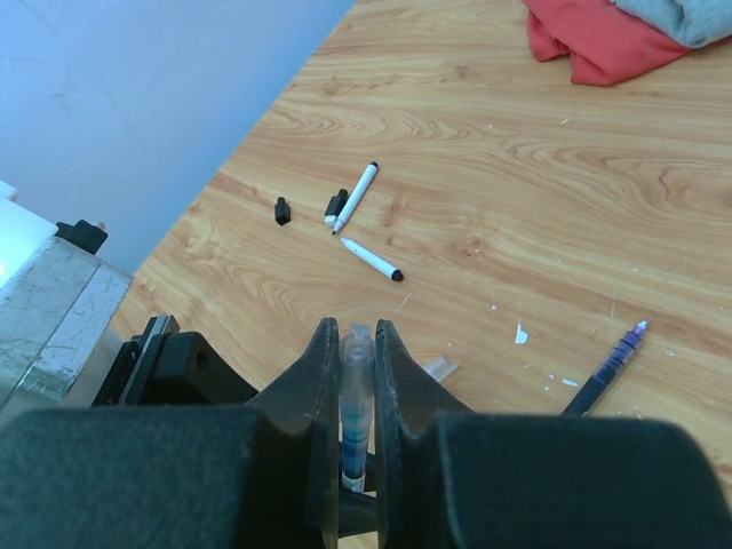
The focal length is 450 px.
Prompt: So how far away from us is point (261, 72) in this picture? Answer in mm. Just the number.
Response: 673

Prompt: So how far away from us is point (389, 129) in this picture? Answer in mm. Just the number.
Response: 470

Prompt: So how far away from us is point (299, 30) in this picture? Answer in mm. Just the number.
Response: 693

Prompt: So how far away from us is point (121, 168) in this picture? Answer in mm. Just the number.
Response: 584

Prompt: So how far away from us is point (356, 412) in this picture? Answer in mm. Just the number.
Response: 140

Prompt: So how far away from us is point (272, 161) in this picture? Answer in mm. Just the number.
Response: 554

